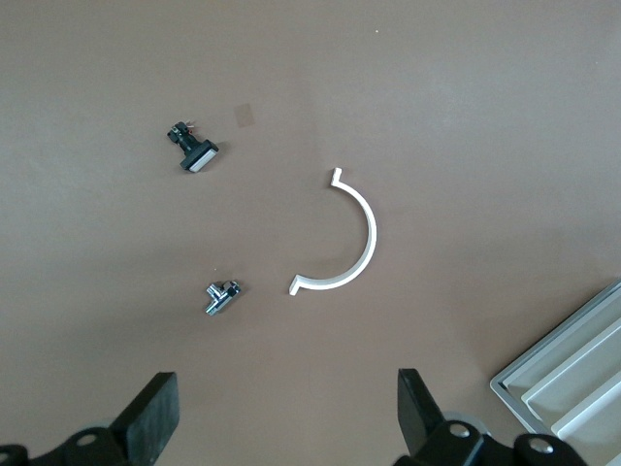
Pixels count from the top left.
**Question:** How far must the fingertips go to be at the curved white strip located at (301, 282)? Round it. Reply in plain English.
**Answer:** Straight-line range from the fingertips to the curved white strip located at (301, 282): 0.38 meters.

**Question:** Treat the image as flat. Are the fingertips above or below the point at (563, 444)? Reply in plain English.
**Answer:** The fingertips appear above the point at (563, 444) in the image.

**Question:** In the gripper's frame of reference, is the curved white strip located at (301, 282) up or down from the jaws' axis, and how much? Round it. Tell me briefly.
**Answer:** You'd move 0.04 meters down.

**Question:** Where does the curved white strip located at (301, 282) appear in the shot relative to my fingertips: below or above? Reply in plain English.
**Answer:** The curved white strip located at (301, 282) appears above the fingertips in the shot.

